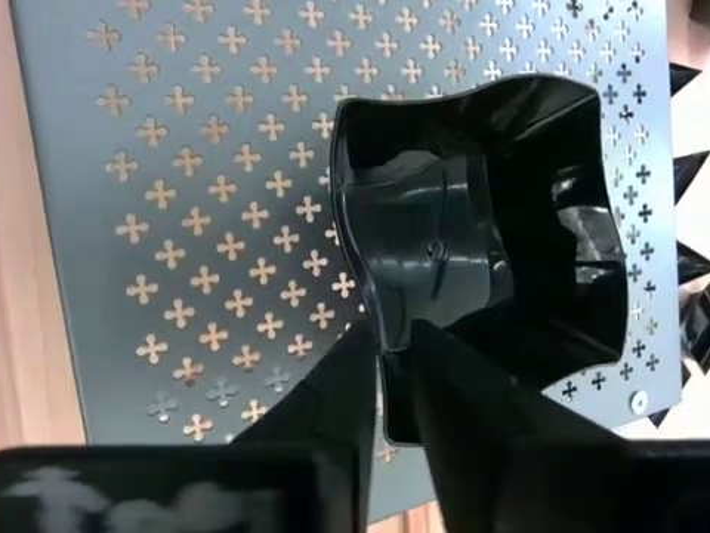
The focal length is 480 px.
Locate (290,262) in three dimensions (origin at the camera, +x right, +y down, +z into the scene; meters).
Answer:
(-0.020, -0.001, 0.147)

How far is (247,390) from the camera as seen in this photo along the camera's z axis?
14.3cm

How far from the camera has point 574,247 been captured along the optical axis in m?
0.13

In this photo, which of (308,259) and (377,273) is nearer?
(377,273)

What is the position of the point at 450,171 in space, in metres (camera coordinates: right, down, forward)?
(0.027, -0.027, 0.134)

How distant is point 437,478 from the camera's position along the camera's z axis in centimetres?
8.9

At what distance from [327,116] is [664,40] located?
0.486 ft

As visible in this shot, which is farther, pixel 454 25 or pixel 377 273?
pixel 454 25

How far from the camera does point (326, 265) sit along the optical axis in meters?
0.15

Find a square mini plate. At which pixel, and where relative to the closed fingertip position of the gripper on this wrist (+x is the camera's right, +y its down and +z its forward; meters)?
[508, 253], offset (0.034, -0.021, 0.032)

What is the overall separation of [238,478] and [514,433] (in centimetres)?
4.0

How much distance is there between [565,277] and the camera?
0.14 m

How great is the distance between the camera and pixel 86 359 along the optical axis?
5.08 inches

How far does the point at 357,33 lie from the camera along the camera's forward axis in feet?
0.51

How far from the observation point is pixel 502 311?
140 millimetres

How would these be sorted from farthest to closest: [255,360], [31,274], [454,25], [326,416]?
[31,274] > [454,25] > [255,360] > [326,416]

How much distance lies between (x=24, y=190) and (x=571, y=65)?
25.6 cm
